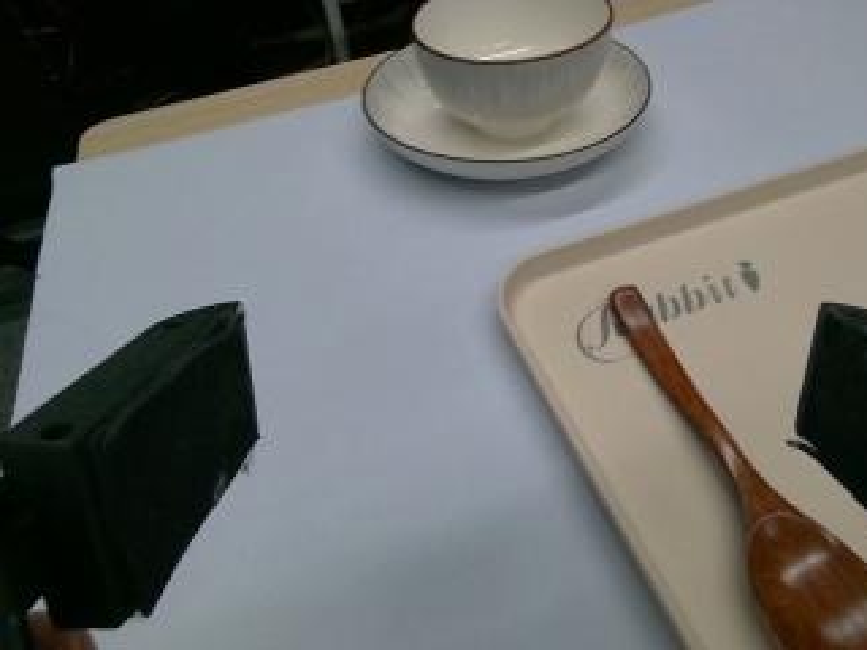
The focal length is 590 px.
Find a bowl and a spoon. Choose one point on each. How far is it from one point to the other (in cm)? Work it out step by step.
Bowl: at (502, 93), depth ≈ 31.3 cm
Spoon: at (830, 605), depth ≈ 17.5 cm
Offset in the image plane ≈ 22.8 cm
Depth offset = 31.3 − 17.5 = 13.8 cm
Straight-line distance = √(offset in the image plane² + depth offset²) = √(22.8² + 13.8²) = 26.7 cm
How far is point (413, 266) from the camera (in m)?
0.31
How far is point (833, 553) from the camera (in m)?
0.18
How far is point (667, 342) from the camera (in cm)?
25.9
